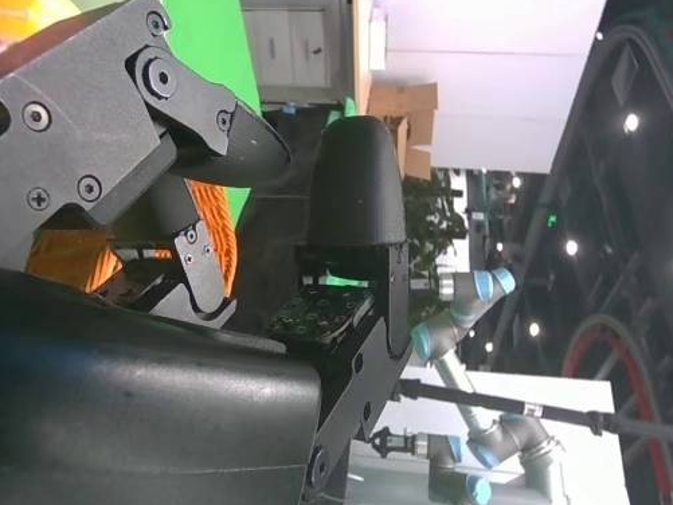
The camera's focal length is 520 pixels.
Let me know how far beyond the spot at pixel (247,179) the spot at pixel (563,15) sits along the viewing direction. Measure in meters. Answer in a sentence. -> With the spot at pixel (247,179) set to zero depth, the spot at pixel (563,15) sits at 1.98 m.
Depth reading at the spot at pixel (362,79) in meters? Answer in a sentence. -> The spot at pixel (362,79) lies at roughly 2.00 m from the camera.
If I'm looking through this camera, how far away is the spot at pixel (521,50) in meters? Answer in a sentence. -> From the viewpoint of this photo, the spot at pixel (521,50) is 2.27 m away.
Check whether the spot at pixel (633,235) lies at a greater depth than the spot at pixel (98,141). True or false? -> True
